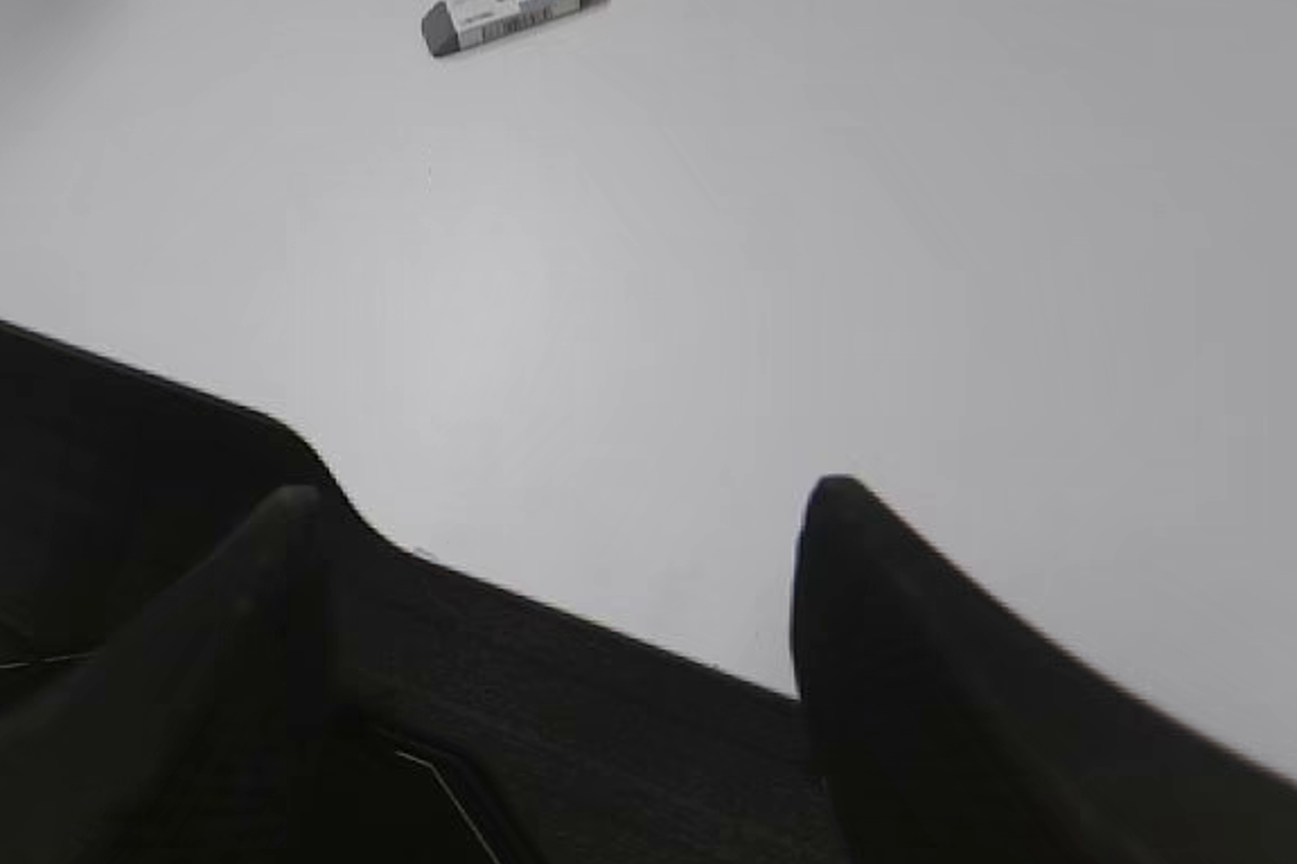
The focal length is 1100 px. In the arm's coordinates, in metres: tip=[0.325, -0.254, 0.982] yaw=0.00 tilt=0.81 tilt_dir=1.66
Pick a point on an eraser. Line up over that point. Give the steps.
Eraser: at (513, 5)
Where the gripper would land: (649, 746)
Gap right in the picture ≈ -0.031 m
Gap up in the picture ≈ 0.222 m
Picture right, in the arm's axes = (cos(yaw), sin(yaw)) = (cos(0.00), sin(0.00)) = (1.000, 0.000)
Picture up, in the arm's axes = (-sin(yaw), cos(yaw)) = (0.000, 1.000)
Move = gap right * picture right + gap up * picture up = -0.031 * (1.000, 0.000) + 0.222 * (0.000, 1.000) = (-0.031, 0.222) m
Target = tip + move = (0.325, -0.254) + (-0.031, 0.222) = (0.294, -0.032) m
Length of the move = sqrt((-0.031)^2 + 0.222^2) = 0.224 m
Lined up to begin with (within 0.02 m)? 0.224 >= 0.02, so no
